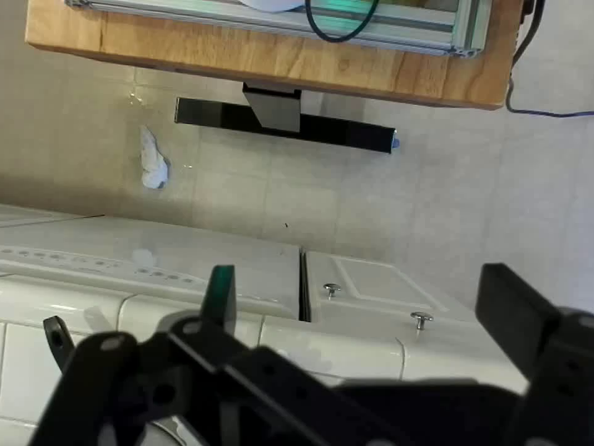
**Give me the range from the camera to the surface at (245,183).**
1.40 metres

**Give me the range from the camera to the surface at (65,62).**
1.40 metres

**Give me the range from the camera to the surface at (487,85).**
0.56 metres

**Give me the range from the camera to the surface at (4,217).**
0.95 metres

